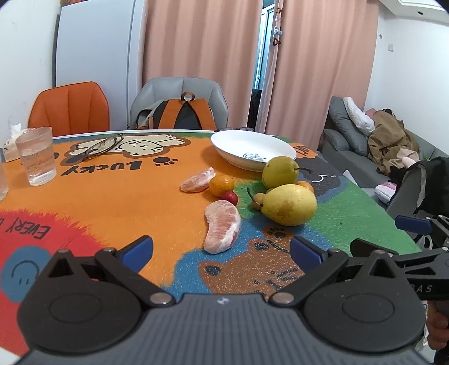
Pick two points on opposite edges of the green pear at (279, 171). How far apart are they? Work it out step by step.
Real span ~ 6.7 cm
Endpoints: (261, 175), (299, 167)
Span in pixels = sqrt((299 - 261)**2 + (175 - 167)**2) = 39 px
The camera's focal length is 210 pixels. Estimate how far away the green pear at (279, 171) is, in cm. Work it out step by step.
Depth = focal length * real span / span in pixels = 210 * 6.7 / 39 = 36.1 cm
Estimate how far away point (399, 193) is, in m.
0.754
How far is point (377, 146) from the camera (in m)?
1.647
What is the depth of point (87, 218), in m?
0.253
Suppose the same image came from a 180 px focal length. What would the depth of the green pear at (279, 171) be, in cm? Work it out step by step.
Depth = focal length * real span / span in pixels = 180 * 6.7 / 39 = 30.9 cm
